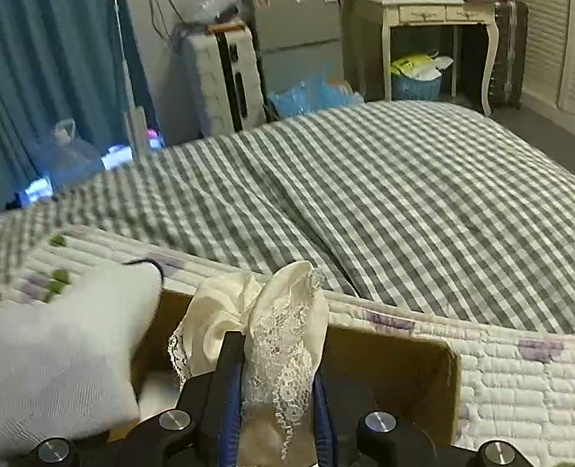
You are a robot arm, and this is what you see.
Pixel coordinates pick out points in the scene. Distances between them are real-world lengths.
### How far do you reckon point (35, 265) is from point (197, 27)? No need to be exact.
1.51 meters

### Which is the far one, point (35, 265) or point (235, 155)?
point (235, 155)

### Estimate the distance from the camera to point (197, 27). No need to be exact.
1.56 meters

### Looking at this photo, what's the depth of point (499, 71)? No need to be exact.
1.98 meters

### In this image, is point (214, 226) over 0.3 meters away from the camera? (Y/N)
Y

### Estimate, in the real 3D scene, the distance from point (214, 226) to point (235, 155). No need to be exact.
0.15 meters

